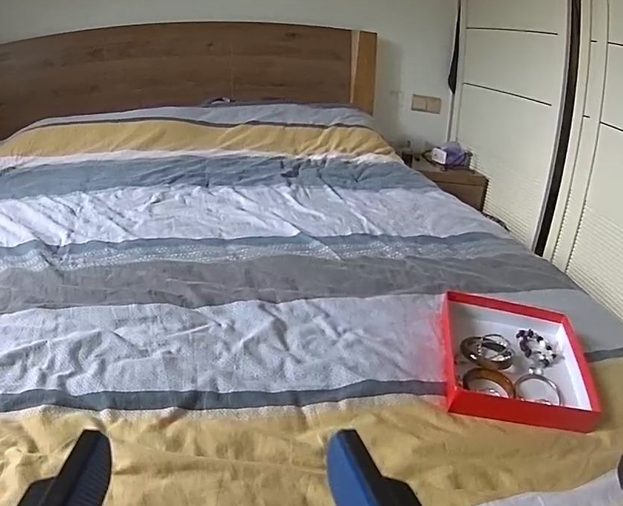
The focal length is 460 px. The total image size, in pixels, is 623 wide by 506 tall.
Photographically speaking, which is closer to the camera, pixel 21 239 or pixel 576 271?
pixel 21 239

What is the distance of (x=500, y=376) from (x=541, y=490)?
0.575ft

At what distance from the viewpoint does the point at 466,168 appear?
2170 mm

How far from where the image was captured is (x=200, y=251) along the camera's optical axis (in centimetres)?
79.0

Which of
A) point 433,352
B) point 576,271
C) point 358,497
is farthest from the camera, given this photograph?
point 576,271

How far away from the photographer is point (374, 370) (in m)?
0.53

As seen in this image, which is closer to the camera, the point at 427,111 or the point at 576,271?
the point at 576,271

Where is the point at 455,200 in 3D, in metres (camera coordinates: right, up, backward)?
(0.415, 0.158, -1.258)

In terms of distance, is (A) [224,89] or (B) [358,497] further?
(A) [224,89]

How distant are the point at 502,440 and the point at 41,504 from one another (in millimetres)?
484

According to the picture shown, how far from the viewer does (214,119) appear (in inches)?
65.19

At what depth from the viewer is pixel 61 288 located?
618 millimetres

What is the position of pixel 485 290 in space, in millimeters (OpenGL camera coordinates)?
(306, -55, -752)

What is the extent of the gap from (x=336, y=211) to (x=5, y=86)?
64.44 inches

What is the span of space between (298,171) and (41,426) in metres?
1.09

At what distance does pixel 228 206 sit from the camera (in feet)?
3.36

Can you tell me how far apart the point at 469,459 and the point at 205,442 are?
0.27m

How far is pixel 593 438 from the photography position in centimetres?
45.0

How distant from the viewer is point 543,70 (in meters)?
1.60

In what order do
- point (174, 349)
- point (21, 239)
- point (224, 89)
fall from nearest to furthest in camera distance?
point (174, 349) → point (21, 239) → point (224, 89)

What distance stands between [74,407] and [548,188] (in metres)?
1.82

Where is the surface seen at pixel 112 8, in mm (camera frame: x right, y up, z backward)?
(-803, 1120, -1665)

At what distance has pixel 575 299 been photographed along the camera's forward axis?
0.77 meters
